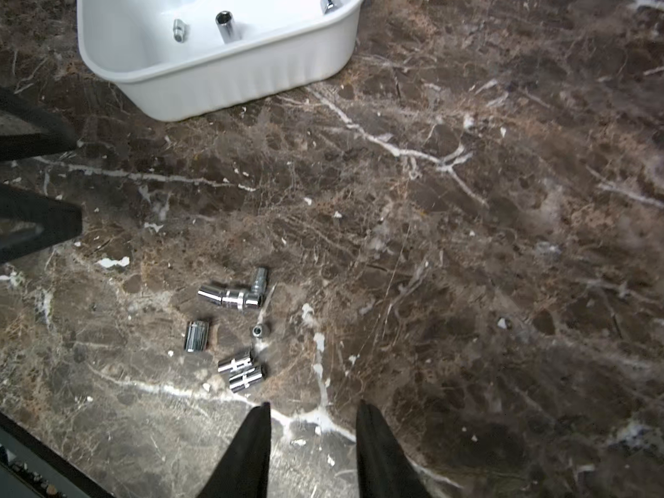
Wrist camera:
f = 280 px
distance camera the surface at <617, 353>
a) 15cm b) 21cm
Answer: b
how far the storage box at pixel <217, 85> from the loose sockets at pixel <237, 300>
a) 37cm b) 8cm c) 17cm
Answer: c
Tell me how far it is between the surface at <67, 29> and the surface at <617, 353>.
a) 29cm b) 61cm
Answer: b
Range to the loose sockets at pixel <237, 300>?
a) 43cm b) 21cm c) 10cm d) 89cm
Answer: b
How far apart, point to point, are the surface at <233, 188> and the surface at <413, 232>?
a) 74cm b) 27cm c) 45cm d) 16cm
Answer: d
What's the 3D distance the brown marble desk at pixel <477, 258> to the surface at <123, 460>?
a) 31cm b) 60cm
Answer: a
